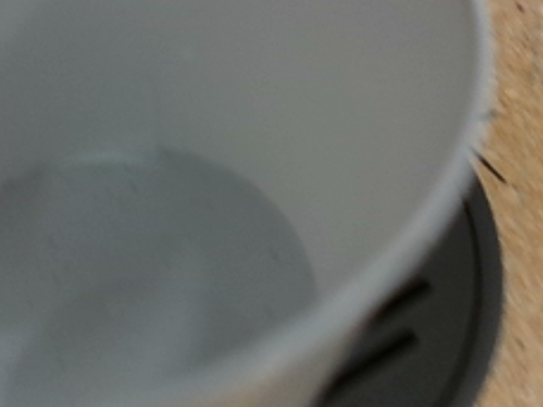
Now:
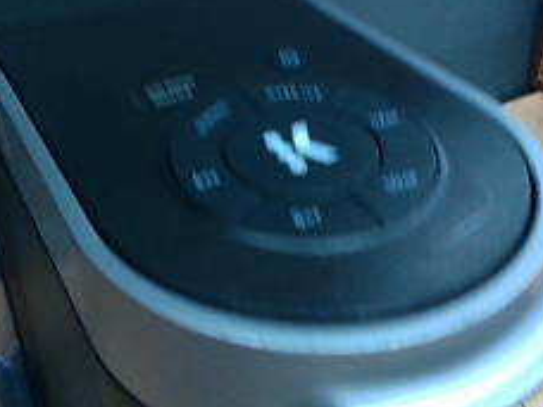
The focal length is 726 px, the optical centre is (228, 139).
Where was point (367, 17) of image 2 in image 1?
out of view
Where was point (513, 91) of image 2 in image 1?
out of view
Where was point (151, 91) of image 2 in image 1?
out of view
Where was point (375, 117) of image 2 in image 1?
out of view
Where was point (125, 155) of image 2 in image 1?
out of view
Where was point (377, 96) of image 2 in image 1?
out of view
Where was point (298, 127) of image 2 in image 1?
out of view
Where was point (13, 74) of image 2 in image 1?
out of view
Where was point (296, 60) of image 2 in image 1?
out of view
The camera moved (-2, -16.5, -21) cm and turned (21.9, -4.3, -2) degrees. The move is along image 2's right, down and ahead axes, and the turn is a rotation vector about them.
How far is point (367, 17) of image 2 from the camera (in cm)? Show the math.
Same point in image 1: out of view, so can't triangulate
Estimated depth ≈ 68.8 cm
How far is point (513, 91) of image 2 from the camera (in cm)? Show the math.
Same point in image 1: out of view, so can't triangulate
Estimated depth ≈ 83.4 cm
